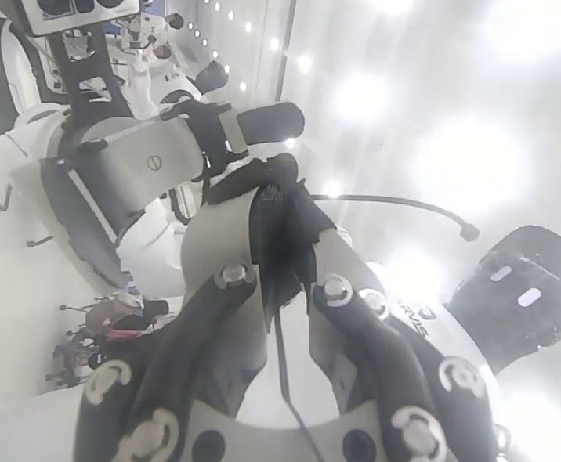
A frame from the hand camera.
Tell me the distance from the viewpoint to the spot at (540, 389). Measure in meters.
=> Around 3.059 meters.
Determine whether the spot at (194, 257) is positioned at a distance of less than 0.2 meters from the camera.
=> Yes.
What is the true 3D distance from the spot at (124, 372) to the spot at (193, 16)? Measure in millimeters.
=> Around 7716 millimeters.
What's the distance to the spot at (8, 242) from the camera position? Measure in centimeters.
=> Around 248.9 centimeters.
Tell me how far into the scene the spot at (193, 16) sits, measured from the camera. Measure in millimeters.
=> Around 6363 millimeters.
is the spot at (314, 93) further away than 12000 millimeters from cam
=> No.
